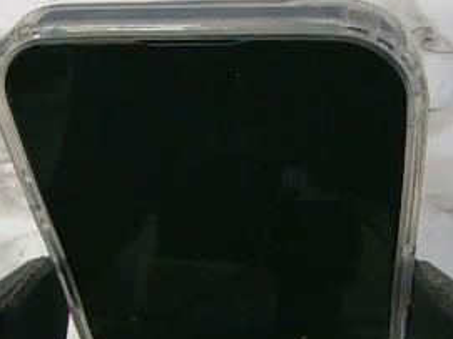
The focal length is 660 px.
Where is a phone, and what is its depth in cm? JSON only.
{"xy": [218, 157], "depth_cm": 11.6}
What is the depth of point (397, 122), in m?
0.11
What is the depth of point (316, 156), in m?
0.11
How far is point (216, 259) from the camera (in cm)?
13.2
